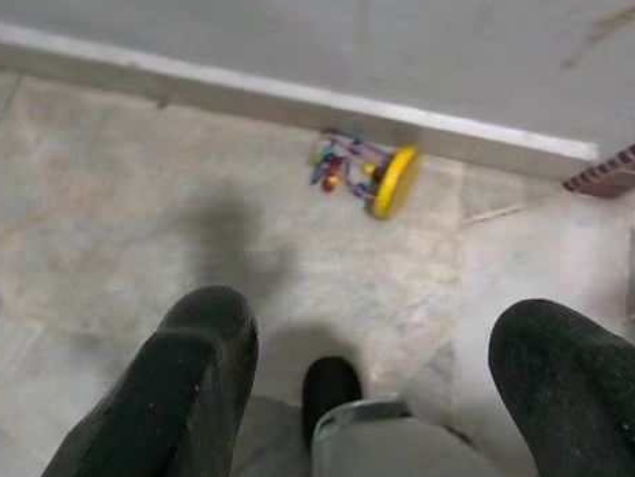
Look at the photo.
**So how far away from us is pixel [389, 348] in this picture?
[1] 1.401 m [2] 0.641 m**
2

**What's the extra depth of pixel [348, 231] beyond pixel [414, 17]?
[1] 0.488 m [2] 0.110 m [3] 0.232 m**
3

**What's the range from the camera to pixel [36, 51]?
[1] 1.021 m [2] 1.667 m [3] 0.625 m [4] 0.383 m**
3

**Report the depth value at pixel [364, 229].
[1] 0.662 m [2] 0.302 m**
1

**Tell me how far into the scene pixel [166, 335] sits, measured from the camera.
[1] 0.047 m [2] 0.076 m**
2

**please estimate depth for pixel [14, 256]
[1] 0.659 m [2] 1.309 m [3] 2.600 m**
1

